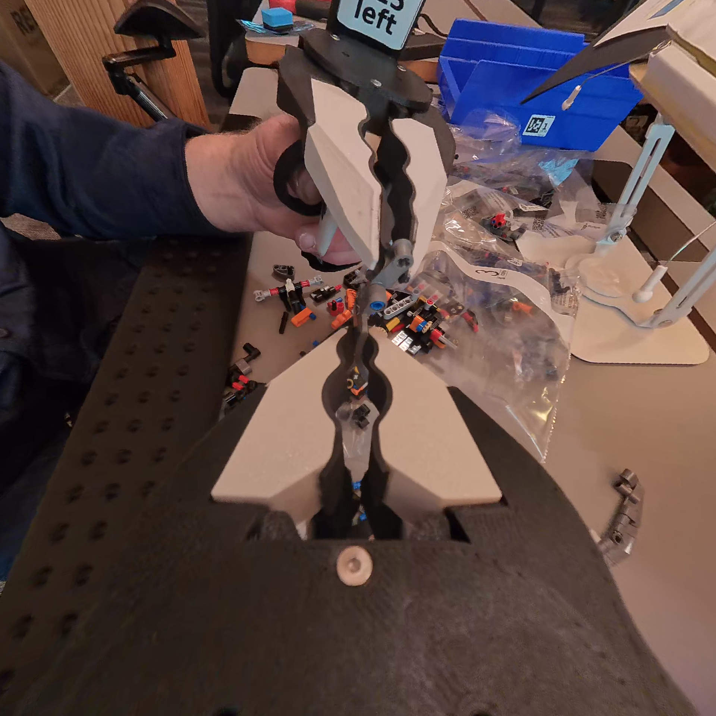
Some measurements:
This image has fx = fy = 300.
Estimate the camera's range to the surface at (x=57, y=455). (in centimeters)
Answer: 30.9 centimeters
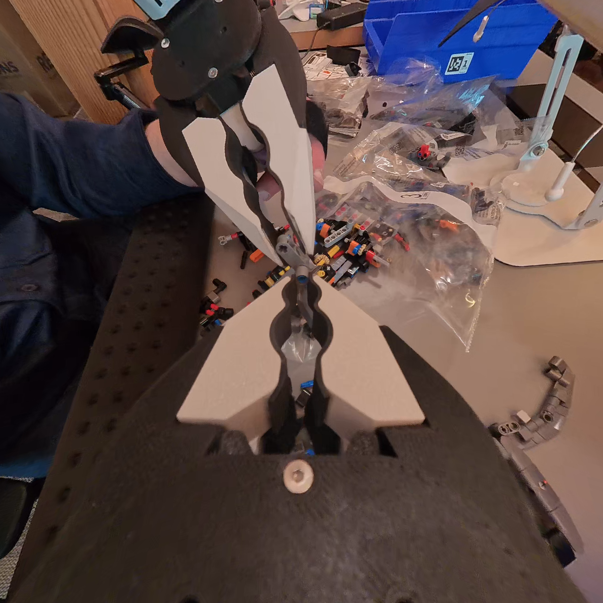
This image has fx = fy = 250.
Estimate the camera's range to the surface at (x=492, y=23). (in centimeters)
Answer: 42.0 centimeters
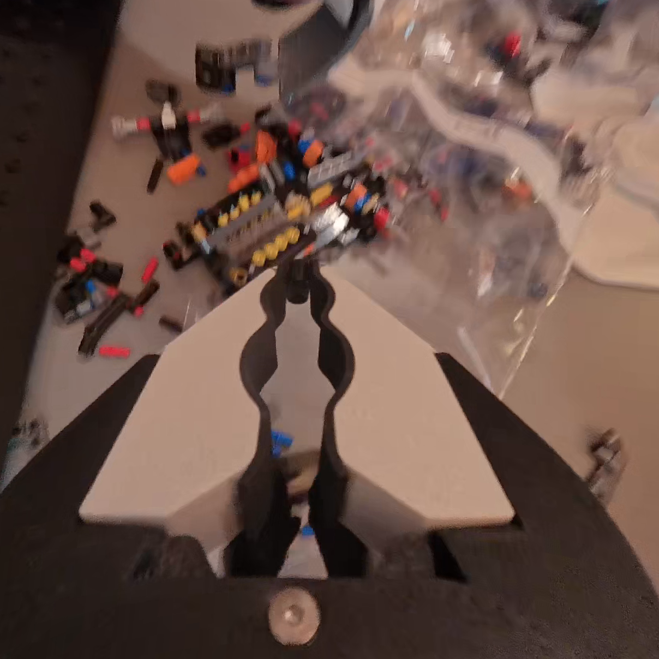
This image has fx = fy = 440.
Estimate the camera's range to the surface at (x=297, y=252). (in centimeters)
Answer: 25.1 centimeters
